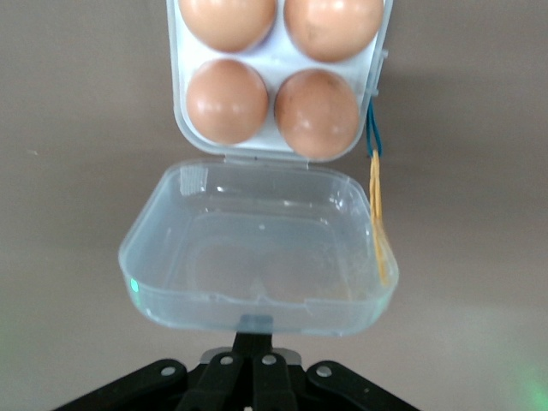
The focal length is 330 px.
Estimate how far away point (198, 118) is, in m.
0.164
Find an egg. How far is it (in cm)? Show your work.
Position in the image: (330, 30)
Opposite edges: (288, 30), (377, 30)
Span in pixels = 377 - 288 = 89 px
Actual span: about 3.9 cm
Distance from the camera = focal length * actual span / span in pixels = 330 * 3.9 / 89 = 14.5 cm
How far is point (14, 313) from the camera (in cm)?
30.7
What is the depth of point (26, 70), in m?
0.195
